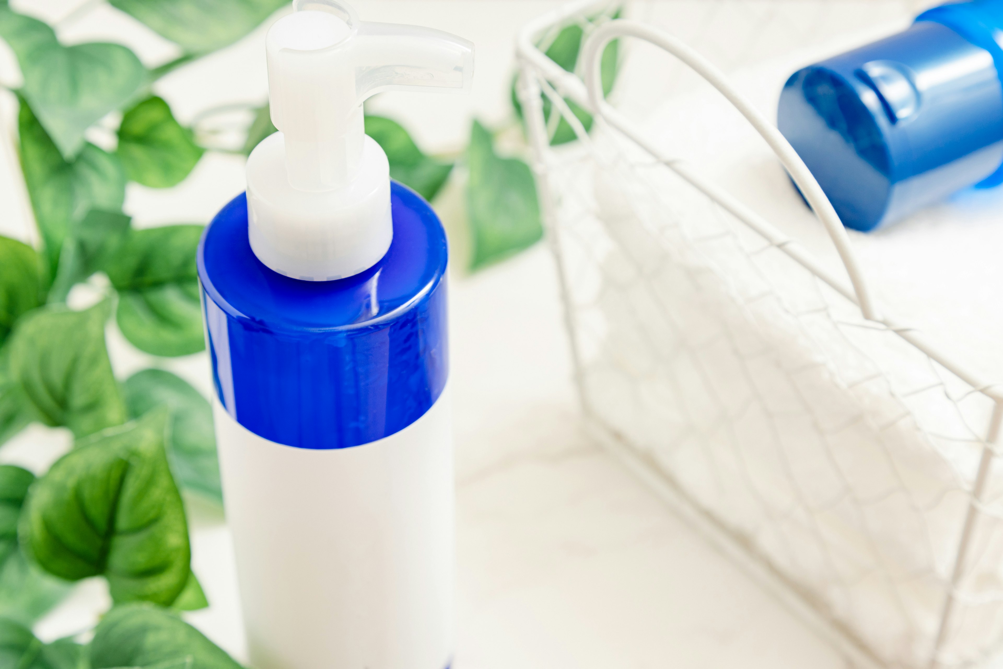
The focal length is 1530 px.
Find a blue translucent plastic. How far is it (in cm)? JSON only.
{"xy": [327, 333], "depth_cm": 33.4}
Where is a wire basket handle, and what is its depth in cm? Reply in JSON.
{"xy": [745, 109], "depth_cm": 36.2}
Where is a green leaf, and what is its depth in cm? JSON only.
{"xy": [113, 514], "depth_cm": 40.3}
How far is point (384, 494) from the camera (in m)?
0.371
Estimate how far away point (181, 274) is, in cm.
46.7
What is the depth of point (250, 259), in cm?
34.4
